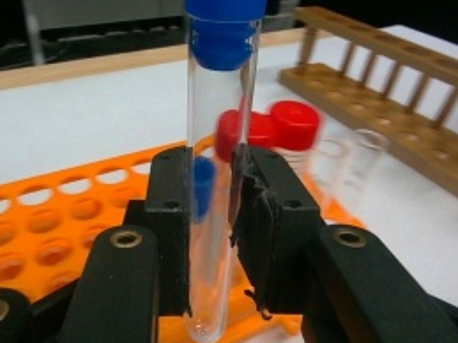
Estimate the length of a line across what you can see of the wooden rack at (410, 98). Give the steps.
Real span ≈ 9.0 cm
Edges: (391, 150), (429, 49)
Apparent span = √((429 − 391)² + (150 − 49)²) = 108 px
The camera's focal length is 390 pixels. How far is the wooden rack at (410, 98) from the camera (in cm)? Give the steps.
Depth = focal length × real span ÷ apparent span = 390 × 9.0 ÷ 108 = 32.5 cm
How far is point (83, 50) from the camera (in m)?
2.08
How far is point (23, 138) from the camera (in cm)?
34.1
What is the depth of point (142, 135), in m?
0.35
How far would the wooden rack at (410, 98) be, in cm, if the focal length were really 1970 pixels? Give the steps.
Depth = focal length × real span ÷ apparent span = 1970 × 9.0 ÷ 108 = 164.2 cm
